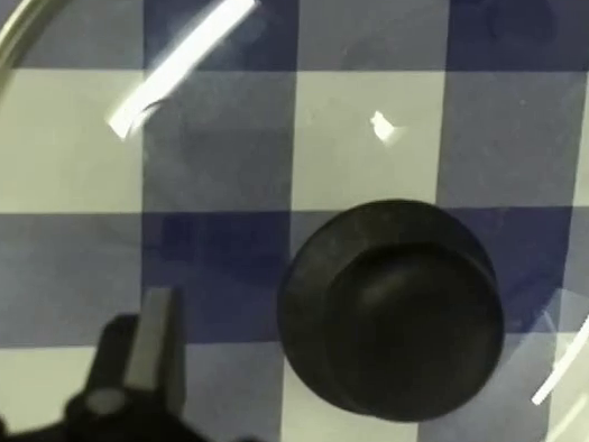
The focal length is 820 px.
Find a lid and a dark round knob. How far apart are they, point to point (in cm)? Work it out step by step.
Lid: pixel (362, 25), depth ≈ 24.1 cm
Dark round knob: pixel (392, 316), depth ≈ 20.0 cm
Gap in the image plane ≈ 8.1 cm
Depth gap = 24.1 - 20.0 = 4.1 cm
Distance = sqrt(gap in the image plane^2 + depth gap^2) = sqrt(8.1^2 + 4.1^2) = 9.1 cm
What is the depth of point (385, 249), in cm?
20.5
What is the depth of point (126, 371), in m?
0.126
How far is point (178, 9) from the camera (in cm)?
23.5
